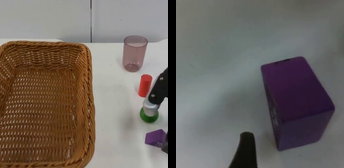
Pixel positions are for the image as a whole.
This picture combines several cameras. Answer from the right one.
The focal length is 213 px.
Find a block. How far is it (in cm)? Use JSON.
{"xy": [295, 101], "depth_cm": 12.1}
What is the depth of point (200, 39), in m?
0.139
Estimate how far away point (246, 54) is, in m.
0.141
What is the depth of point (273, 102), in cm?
12.5
